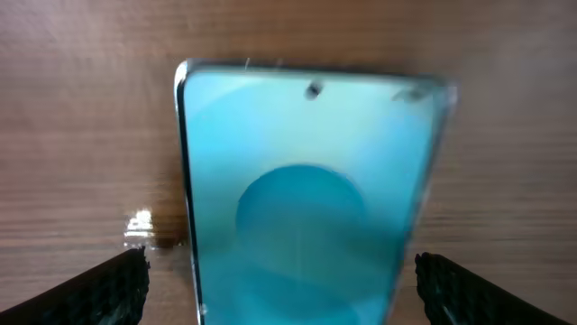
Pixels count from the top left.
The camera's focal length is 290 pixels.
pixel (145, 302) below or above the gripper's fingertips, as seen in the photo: below
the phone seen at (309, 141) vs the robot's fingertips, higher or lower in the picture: higher
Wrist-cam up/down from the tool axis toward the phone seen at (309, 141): up
